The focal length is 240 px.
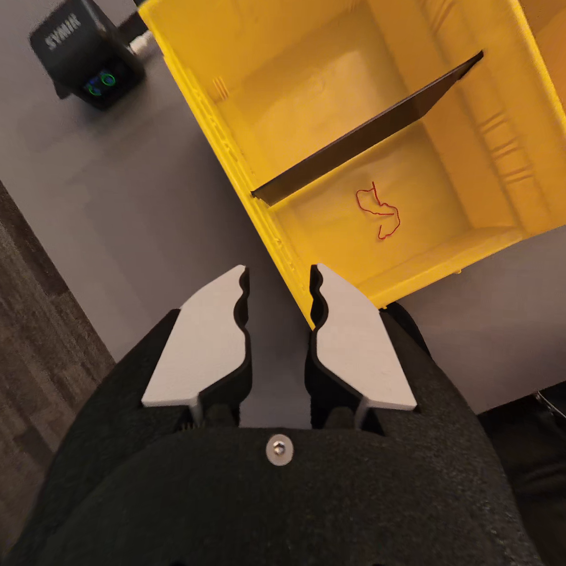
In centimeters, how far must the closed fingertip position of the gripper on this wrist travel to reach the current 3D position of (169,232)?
21.6

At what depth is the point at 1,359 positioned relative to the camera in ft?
4.10

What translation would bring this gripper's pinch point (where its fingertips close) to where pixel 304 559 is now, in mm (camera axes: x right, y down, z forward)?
(4, 51, -107)

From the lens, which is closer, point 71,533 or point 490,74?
point 71,533

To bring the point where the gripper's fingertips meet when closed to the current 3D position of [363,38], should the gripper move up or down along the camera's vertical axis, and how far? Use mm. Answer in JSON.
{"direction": "up", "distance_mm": 248}

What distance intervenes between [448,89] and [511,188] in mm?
102

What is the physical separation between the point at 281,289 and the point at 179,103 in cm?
24.7

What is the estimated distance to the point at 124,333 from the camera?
0.32 meters

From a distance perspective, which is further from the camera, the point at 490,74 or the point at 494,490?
the point at 490,74

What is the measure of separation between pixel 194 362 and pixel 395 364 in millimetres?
61

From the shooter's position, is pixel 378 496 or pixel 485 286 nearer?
pixel 378 496

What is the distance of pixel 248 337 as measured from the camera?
0.08 m

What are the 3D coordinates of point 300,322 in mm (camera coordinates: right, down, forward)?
(22, 49, 296)

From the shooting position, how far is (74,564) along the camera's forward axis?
3.6 cm

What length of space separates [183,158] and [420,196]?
278mm

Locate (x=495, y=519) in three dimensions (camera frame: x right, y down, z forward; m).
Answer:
(0.039, 0.044, 0.044)

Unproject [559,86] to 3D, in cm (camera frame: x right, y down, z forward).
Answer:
(26.1, -18.6, 22.5)

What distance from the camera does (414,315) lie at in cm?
28.1

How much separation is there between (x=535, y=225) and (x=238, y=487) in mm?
281

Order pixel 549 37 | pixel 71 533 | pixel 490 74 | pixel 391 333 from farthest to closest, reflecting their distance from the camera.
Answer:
pixel 549 37, pixel 490 74, pixel 391 333, pixel 71 533

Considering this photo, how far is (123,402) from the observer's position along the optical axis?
0.200ft

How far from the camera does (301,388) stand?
0.31 metres

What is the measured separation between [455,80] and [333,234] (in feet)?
0.53

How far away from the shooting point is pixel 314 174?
0.793 ft

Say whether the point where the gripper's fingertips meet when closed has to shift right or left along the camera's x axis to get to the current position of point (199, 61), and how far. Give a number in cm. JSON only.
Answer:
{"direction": "left", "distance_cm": 7.5}

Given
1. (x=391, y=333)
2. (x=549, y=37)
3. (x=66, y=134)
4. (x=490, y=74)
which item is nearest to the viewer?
(x=391, y=333)

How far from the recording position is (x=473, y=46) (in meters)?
0.18
